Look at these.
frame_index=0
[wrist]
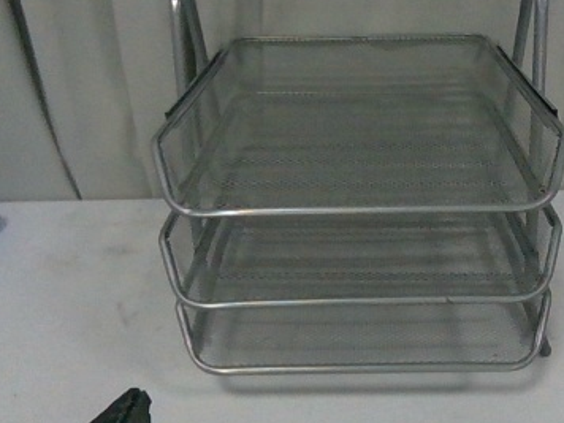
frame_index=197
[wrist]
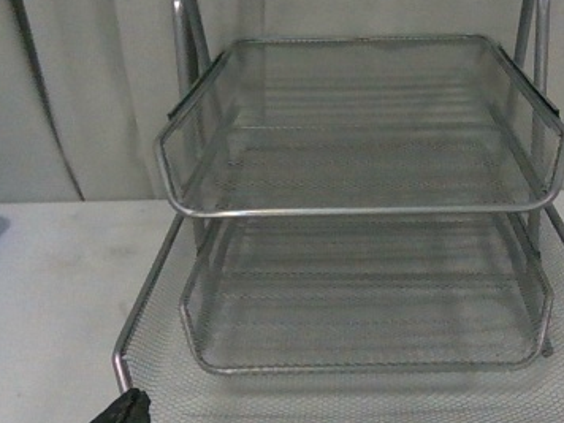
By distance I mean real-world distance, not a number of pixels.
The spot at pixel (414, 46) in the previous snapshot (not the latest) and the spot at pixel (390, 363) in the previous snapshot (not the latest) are 34.0 cm apart.
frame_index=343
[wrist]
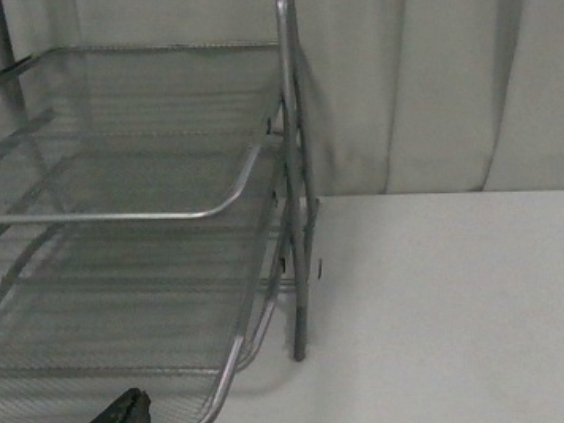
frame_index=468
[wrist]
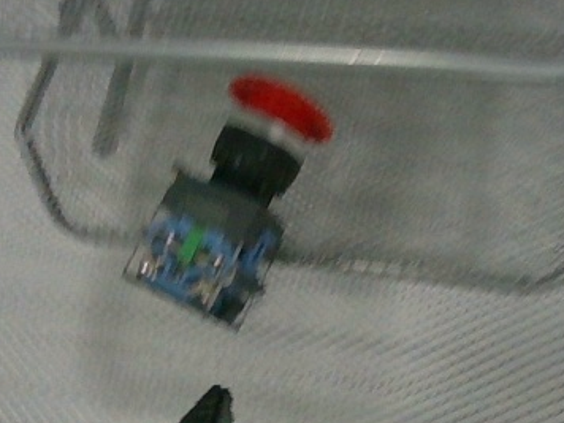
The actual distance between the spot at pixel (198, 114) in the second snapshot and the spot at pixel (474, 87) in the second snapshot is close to 30.8 cm.
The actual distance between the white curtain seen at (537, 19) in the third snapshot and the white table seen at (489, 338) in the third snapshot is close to 32.4 cm.
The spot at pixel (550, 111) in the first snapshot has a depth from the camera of 42.2 cm.
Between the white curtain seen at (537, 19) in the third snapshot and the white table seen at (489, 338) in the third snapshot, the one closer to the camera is the white table.
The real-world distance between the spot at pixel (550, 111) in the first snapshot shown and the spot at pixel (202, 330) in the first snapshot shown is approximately 31.3 cm.
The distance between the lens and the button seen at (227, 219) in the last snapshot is 20.6 cm.
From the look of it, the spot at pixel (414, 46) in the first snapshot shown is 64.5 cm from the camera.
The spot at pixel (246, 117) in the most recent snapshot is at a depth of 21.9 cm.
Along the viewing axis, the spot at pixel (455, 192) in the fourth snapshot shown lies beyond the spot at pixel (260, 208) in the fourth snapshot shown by 9.3 cm.
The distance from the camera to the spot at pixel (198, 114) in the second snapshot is 52.1 cm.
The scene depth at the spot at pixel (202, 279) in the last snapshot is 20.6 cm.
